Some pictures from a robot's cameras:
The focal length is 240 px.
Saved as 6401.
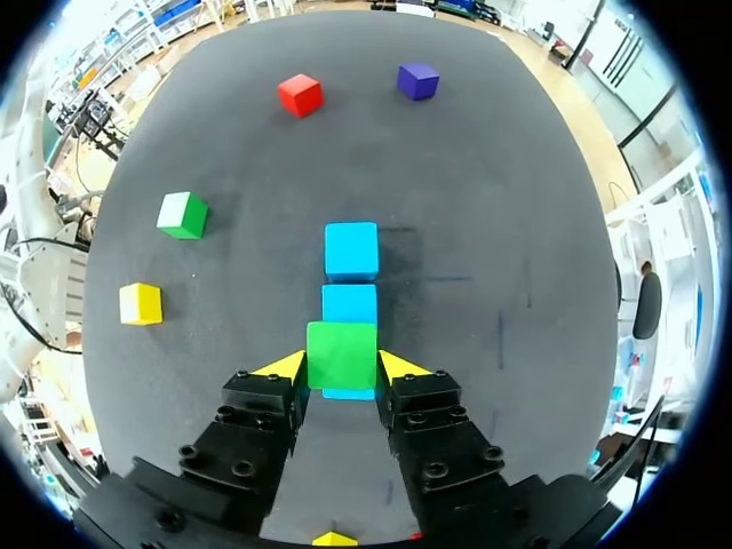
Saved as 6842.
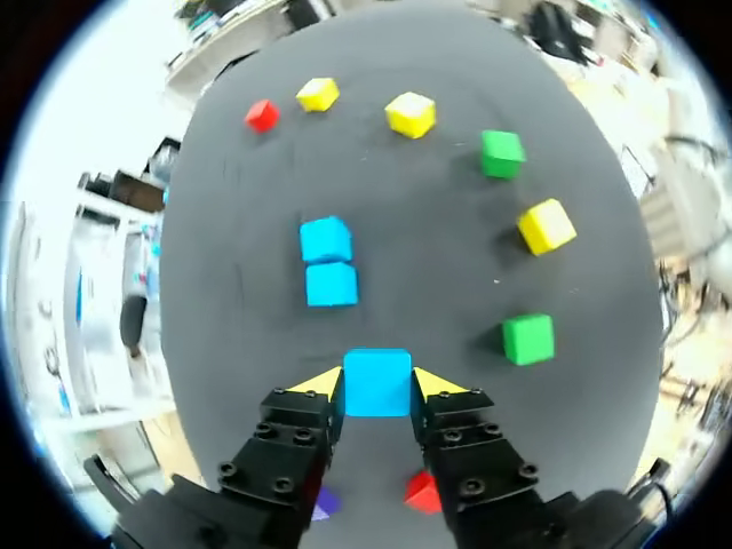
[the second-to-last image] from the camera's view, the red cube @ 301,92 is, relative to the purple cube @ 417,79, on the left.
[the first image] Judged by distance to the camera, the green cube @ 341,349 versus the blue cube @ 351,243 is closer.
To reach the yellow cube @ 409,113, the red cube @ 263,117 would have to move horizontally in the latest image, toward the right.
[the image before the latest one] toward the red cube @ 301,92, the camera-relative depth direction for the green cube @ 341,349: farther
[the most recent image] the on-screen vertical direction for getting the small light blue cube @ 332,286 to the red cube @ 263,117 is up
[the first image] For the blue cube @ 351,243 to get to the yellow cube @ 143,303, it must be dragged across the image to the left.
